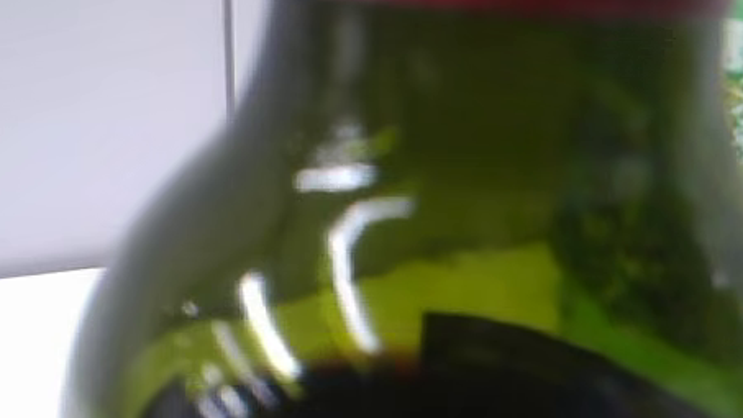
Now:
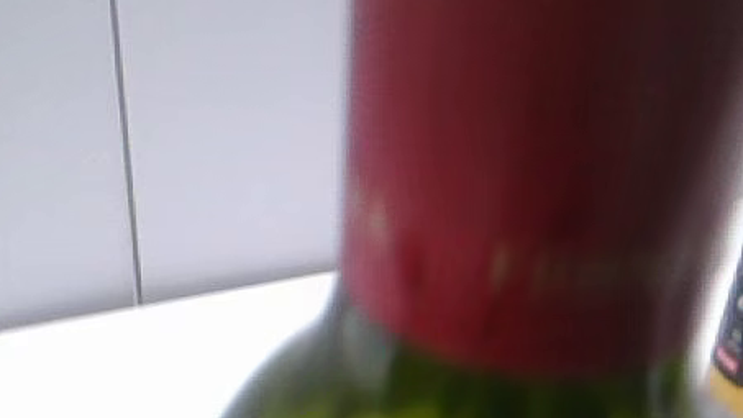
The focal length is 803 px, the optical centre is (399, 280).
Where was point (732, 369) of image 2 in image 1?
out of view
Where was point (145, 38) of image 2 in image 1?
out of view
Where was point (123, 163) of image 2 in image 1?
[225, 89]
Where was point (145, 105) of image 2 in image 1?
[250, 28]
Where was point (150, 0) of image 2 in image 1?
out of view
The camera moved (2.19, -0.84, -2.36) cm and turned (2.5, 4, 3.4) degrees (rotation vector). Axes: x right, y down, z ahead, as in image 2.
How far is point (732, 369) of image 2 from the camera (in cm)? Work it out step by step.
Match in image 1: out of view, so can't triangulate
Depth ≈ 32.8 cm
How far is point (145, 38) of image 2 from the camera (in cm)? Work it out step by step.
Match in image 1: out of view, so can't triangulate
Depth ≈ 35.4 cm
